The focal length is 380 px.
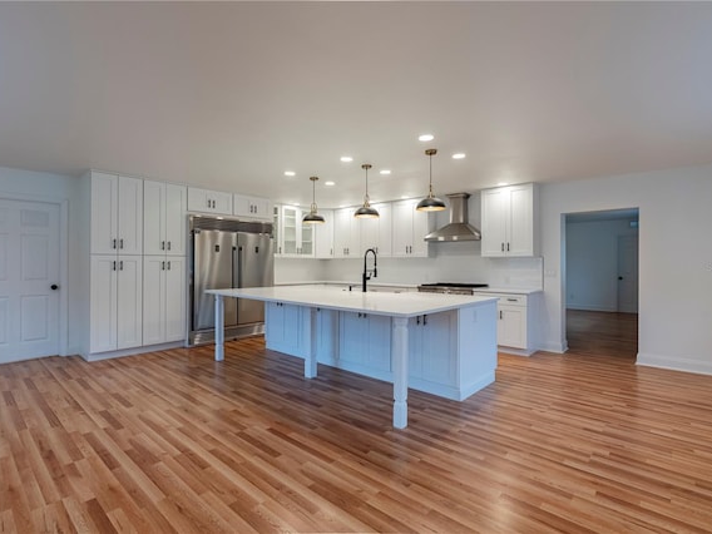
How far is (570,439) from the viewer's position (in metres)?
2.66

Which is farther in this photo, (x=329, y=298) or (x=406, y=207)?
(x=406, y=207)

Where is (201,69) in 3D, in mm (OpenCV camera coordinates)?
(-911, -1159, 2213)

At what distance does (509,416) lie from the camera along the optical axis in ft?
9.98

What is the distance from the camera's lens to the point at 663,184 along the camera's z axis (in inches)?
181

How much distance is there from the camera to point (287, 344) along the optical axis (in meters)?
5.05

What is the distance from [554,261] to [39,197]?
269 inches

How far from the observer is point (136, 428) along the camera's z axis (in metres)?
2.76

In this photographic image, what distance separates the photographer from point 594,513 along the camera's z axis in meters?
1.87

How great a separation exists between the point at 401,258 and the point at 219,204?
3.28m

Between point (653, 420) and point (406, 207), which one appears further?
point (406, 207)

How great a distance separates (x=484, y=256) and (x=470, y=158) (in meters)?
2.13

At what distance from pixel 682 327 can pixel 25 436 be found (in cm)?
642

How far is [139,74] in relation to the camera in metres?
2.27

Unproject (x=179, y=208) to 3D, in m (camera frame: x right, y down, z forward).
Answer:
(-2.53, -0.84, 5.40)

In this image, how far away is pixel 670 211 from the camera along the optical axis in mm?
4578

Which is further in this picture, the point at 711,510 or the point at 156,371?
the point at 156,371

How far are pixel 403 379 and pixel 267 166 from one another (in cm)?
284

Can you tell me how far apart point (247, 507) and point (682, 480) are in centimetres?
240

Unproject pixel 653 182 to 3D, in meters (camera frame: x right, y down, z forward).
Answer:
(3.61, -1.03, 4.67)

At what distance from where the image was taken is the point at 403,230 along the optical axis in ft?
21.6

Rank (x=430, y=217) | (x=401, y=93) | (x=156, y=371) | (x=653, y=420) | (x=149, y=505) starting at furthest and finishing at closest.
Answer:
(x=430, y=217)
(x=156, y=371)
(x=653, y=420)
(x=401, y=93)
(x=149, y=505)

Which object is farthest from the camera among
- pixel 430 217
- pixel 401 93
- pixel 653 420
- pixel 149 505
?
pixel 430 217
